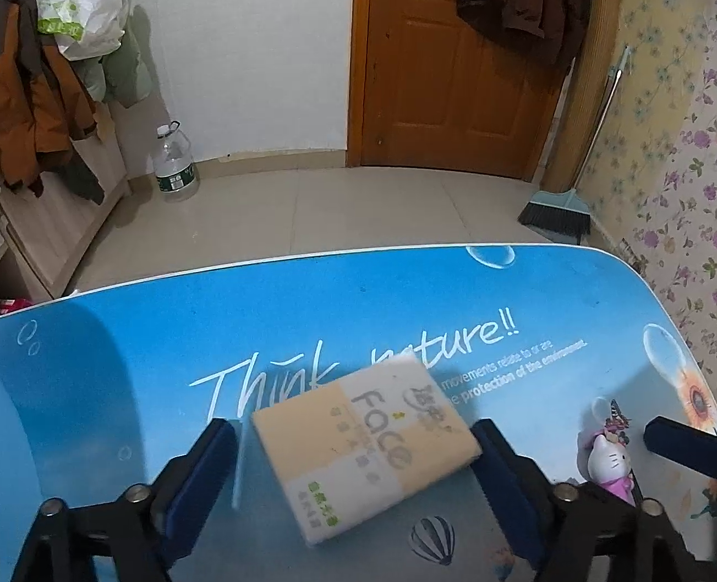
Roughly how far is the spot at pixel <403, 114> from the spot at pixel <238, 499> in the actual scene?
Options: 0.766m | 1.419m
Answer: 1.419m
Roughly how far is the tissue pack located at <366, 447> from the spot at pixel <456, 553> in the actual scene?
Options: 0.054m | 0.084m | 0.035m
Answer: 0.054m
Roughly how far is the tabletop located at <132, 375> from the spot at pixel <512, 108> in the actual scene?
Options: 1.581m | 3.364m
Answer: 1.581m
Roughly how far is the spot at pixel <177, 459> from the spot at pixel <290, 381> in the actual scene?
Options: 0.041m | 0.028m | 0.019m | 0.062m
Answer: 0.062m
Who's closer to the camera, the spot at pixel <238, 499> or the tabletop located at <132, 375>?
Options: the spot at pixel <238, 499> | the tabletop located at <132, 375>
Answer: the spot at pixel <238, 499>
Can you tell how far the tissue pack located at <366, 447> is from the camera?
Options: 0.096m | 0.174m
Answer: 0.096m
